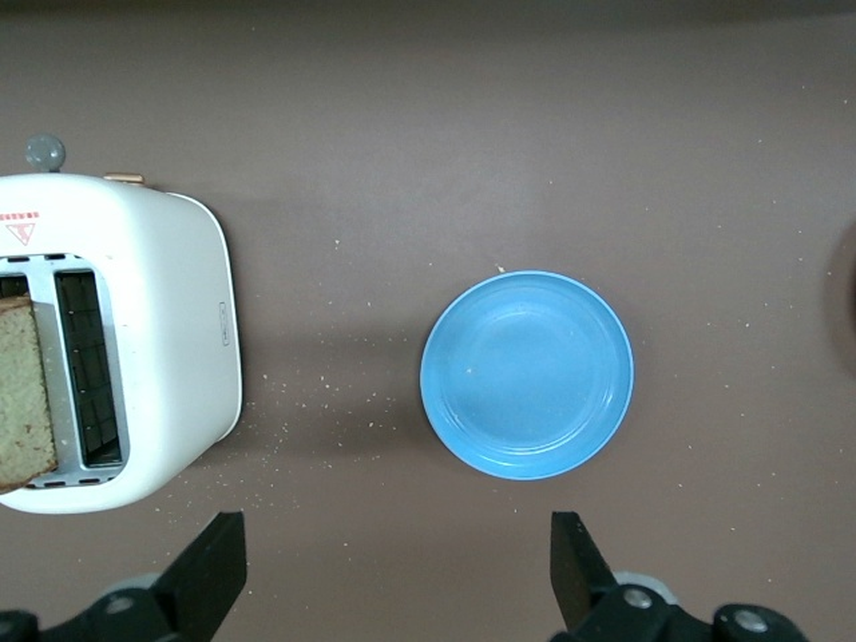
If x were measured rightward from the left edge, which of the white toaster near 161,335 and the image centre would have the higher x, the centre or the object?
the centre
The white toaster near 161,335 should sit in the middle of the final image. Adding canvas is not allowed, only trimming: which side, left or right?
right
